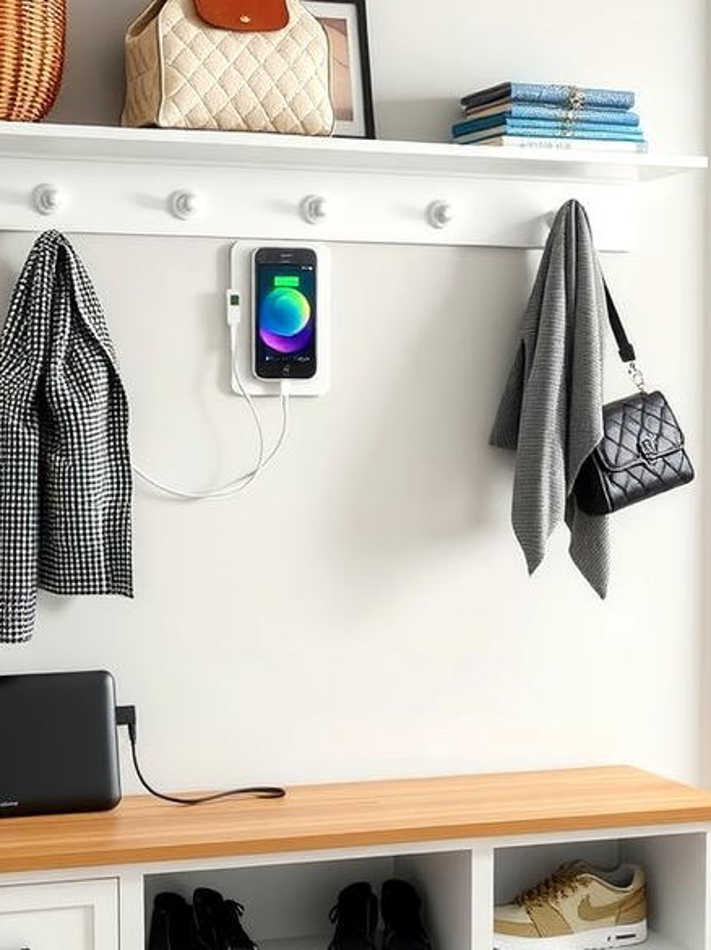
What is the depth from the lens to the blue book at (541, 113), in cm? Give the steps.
Opposite edges: (466, 114), (639, 116)
Real span parallel to the image plane: about 30.9 cm
Apparent span = sqrt((639 - 466)^2 + (116 - 114)^2) = 173 px
Focal length: about 1730 px
Depth = focal length * real span / apparent span = 1730 * 30.9 / 173 = 309.0 cm
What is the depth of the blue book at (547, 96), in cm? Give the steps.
Opposite edges: (462, 97), (635, 96)
Real span parallel to the image plane: about 30.7 cm
Apparent span = sqrt((635 - 462)^2 + (97 - 96)^2) = 173 px
Depth = focal length * real span / apparent span = 1730 * 30.7 / 173 = 307.0 cm
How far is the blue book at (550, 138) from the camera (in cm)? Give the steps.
Opposite edges: (457, 137), (646, 144)
Real span parallel to the image plane: about 33.9 cm
Apparent span = sqrt((646 - 457)^2 + (144 - 137)^2) = 189 px
Depth = focal length * real span / apparent span = 1730 * 33.9 / 189 = 310.3 cm
